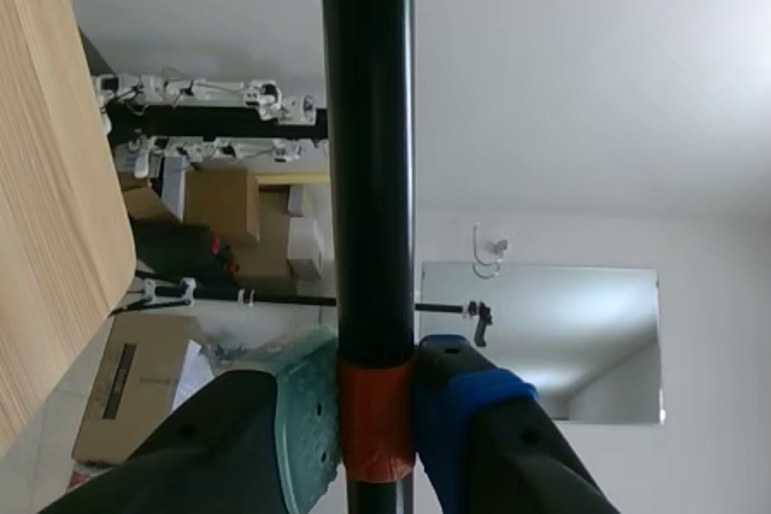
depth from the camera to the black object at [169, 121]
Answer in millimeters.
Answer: About 1844 mm.
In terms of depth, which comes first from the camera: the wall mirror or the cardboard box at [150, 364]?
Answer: The cardboard box.
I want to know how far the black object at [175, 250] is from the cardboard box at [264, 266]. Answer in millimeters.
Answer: About 320 mm.
